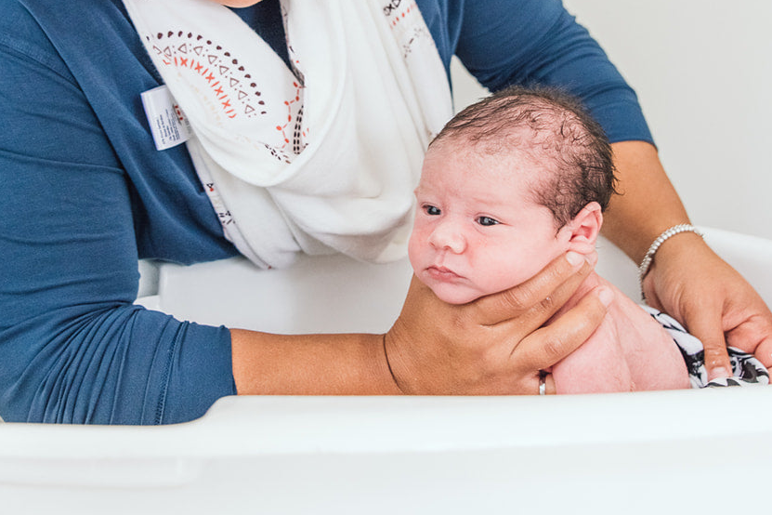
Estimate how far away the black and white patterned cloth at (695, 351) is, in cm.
91.7
